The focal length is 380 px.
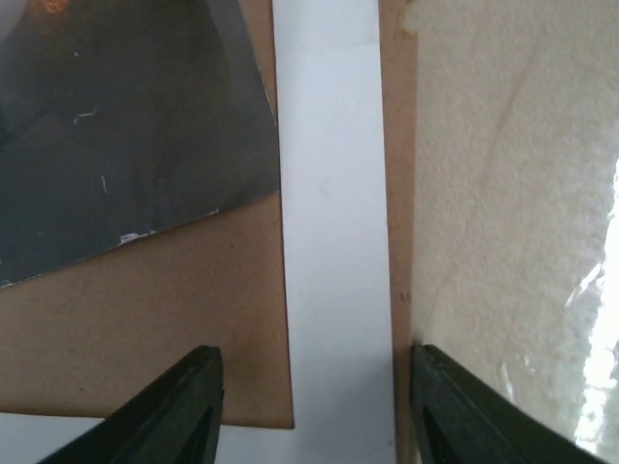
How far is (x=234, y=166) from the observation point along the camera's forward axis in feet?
0.33

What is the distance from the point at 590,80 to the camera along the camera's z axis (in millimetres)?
86

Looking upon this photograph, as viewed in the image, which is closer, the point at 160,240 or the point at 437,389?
the point at 437,389

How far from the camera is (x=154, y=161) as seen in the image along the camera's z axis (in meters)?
0.10

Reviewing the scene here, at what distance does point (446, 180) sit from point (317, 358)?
5.5 centimetres

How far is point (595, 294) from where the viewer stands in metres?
0.09

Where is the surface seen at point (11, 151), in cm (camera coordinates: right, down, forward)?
(-8.8, -2.4, 11.2)

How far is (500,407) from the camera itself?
60mm

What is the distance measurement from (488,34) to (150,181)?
0.304 ft

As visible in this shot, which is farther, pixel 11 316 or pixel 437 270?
pixel 11 316

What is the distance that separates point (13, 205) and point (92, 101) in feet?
0.13

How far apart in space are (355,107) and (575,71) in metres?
0.05

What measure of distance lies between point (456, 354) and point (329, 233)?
0.04m

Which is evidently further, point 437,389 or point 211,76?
point 211,76

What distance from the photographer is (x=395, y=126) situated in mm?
93

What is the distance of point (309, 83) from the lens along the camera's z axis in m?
0.10

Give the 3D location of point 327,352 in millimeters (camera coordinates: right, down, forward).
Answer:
(5, 31, 97)

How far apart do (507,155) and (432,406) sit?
60 millimetres

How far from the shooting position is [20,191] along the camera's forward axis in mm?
112

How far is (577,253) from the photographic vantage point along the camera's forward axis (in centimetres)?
8.8

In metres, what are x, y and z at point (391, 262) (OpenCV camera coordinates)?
(0.020, 0.008, 0.094)
